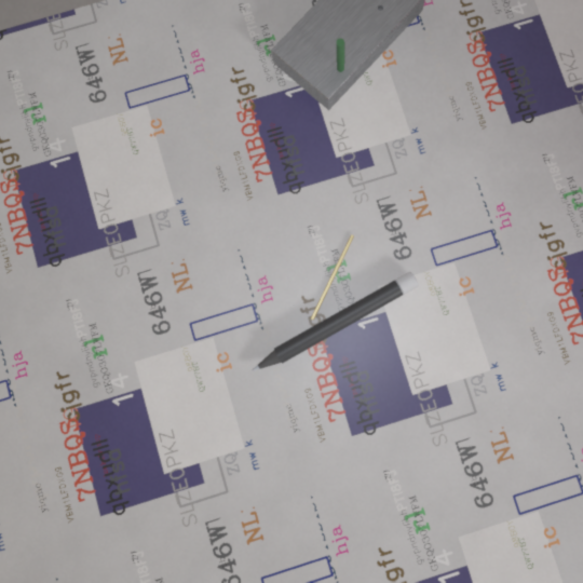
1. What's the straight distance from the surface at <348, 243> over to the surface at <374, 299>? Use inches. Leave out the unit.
2
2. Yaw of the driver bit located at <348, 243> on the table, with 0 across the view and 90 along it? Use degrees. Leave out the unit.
64
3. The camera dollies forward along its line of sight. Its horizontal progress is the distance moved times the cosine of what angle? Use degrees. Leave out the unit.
82
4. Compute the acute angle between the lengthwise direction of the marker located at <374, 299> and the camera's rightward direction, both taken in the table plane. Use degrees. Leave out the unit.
29
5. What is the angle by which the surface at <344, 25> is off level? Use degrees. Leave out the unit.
0
